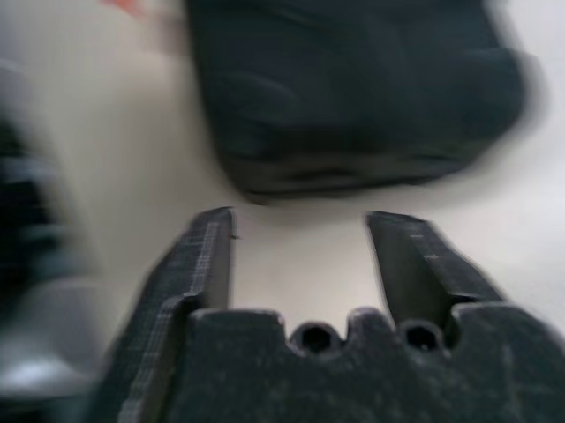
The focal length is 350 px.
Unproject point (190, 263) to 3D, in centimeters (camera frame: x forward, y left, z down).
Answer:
(6.8, 1.7, 1.0)

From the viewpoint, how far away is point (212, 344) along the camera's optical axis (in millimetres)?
55

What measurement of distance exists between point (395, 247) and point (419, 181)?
0.305 feet

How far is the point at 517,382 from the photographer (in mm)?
52

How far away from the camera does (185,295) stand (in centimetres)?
6.1

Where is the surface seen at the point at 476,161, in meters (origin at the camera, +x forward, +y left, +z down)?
(0.164, -0.093, -0.023)

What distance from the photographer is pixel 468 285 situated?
0.064 metres

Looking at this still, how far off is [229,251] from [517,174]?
0.161 meters

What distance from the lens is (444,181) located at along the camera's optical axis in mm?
171

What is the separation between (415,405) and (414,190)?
0.133 m

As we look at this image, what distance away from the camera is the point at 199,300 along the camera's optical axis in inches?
2.43

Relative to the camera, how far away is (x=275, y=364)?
5.3 centimetres

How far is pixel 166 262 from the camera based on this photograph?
69 millimetres

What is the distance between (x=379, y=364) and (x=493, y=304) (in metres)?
0.024

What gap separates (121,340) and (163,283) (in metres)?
0.012

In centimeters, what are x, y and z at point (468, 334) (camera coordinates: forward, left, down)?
(5.8, -3.2, 2.1)

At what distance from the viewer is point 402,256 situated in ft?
0.265

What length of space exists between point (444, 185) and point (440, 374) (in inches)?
5.36
